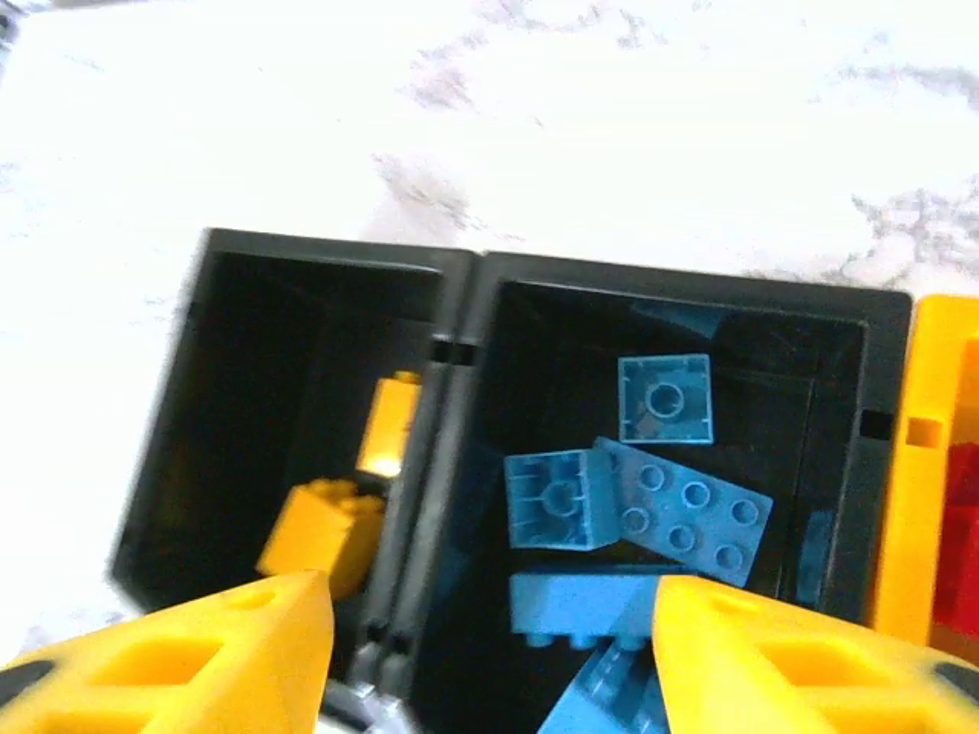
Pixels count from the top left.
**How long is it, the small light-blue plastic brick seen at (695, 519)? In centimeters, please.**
Roughly 5.0cm.

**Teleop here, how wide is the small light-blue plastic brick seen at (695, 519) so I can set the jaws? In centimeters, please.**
My estimate is 3.1cm.

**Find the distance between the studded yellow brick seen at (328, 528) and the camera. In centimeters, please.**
24.5cm, roughly.

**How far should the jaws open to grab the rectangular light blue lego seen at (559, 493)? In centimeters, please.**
Roughly 3.6cm.

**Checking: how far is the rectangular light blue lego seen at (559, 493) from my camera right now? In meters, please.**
The rectangular light blue lego seen at (559, 493) sits about 0.212m away.

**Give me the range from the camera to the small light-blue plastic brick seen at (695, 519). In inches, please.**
It's roughly 8.2in from the lens.

